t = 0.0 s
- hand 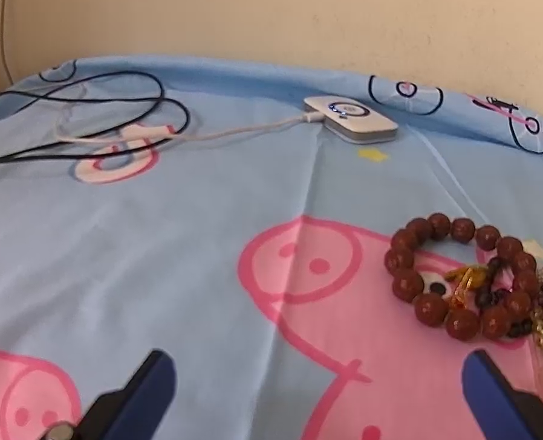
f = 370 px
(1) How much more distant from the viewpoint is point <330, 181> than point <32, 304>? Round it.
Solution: Point <330, 181> is more remote from the camera than point <32, 304> by 10 cm.
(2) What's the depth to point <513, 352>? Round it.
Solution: The camera is separated from point <513, 352> by 15 cm.
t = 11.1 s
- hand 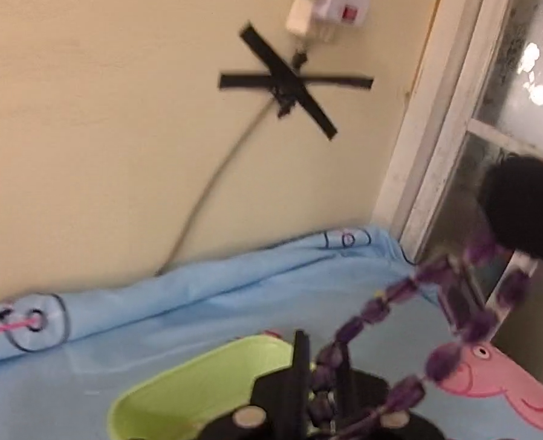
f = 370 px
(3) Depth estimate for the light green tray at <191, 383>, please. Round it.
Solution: The distance from the camera to the light green tray at <191, 383> is 28 cm.
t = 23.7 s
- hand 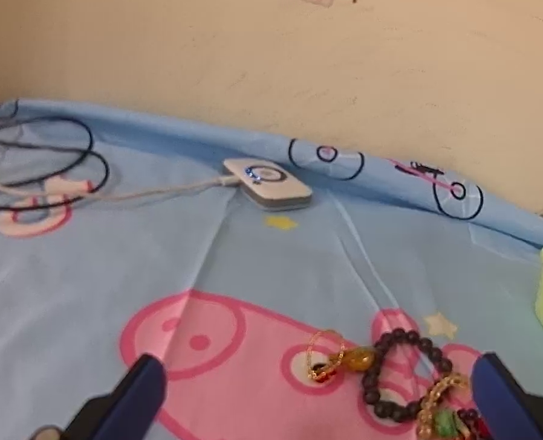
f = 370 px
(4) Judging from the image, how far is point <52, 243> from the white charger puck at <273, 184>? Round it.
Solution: The actual distance between point <52, 243> and the white charger puck at <273, 184> is close to 21 cm.
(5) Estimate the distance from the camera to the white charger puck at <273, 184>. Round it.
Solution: From the viewpoint of this photo, the white charger puck at <273, 184> is 35 cm away.
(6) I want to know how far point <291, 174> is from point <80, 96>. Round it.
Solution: Point <80, 96> lies at a distance from point <291, 174> of about 29 cm.
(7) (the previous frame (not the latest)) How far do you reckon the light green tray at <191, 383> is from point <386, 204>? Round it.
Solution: The distance of the light green tray at <191, 383> from point <386, 204> is about 46 cm.
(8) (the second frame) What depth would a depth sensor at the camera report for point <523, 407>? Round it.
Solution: The z-distance from the camera to point <523, 407> is 32 cm.
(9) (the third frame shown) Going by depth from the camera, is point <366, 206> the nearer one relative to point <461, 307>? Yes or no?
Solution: no
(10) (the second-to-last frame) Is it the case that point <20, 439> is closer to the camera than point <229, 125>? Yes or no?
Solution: yes
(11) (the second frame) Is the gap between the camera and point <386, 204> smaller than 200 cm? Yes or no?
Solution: yes
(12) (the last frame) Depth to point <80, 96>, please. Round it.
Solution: Relative to the camera, point <80, 96> sits at a depth of 41 cm.
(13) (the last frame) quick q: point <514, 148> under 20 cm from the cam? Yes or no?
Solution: no
